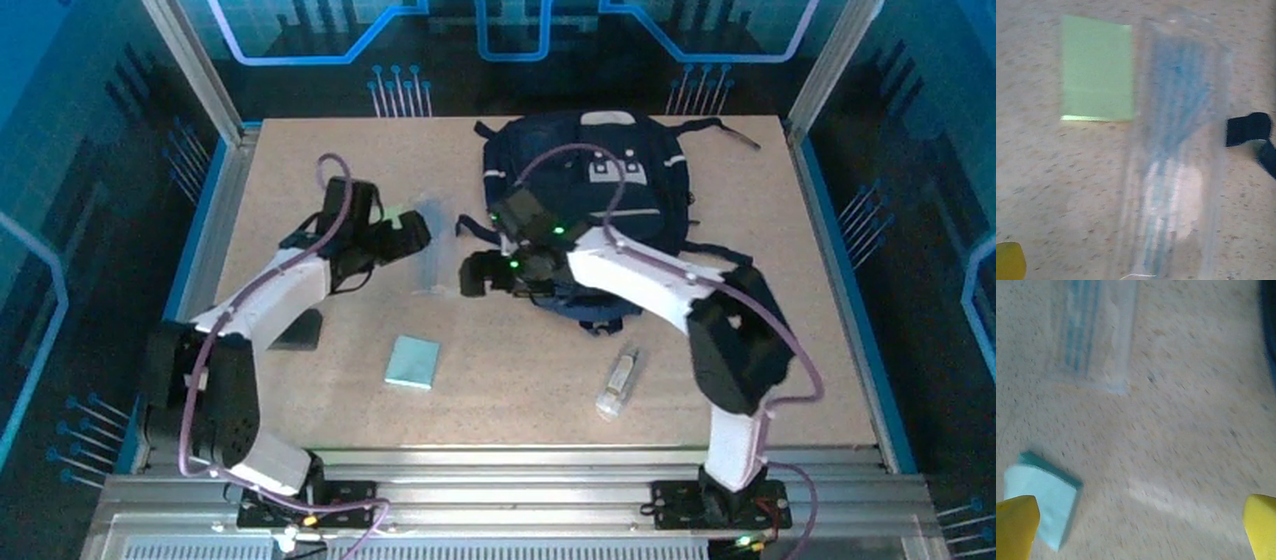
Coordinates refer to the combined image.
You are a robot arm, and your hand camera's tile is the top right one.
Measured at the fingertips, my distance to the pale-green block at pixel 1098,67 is 0.153 metres.
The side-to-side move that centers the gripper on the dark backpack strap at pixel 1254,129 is 0.080 metres to the right.
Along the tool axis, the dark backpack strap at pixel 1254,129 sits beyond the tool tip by 0.139 metres.
